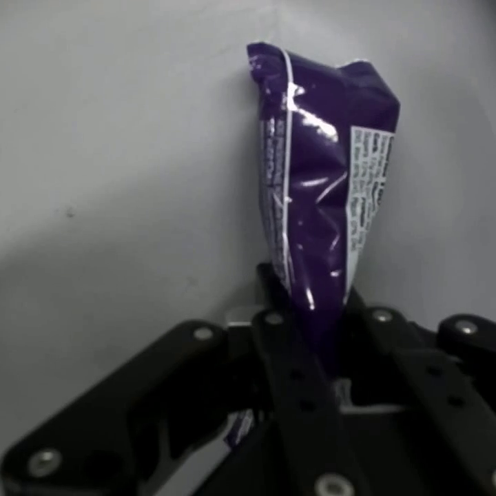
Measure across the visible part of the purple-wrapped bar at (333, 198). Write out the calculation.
Actual size ≈ 3.4 cm
Edge pixels: (260, 205), (382, 194)
Apparent size = √((382 − 260)² + (205 − 194)²) = 122 px
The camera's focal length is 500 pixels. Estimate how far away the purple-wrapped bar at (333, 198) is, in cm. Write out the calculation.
Depth = focal length × actual size / apparent size = 500 × 3.4 / 122 = 13.9 cm
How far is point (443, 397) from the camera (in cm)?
8.9
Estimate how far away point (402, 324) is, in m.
0.12
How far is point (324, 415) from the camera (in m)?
0.09
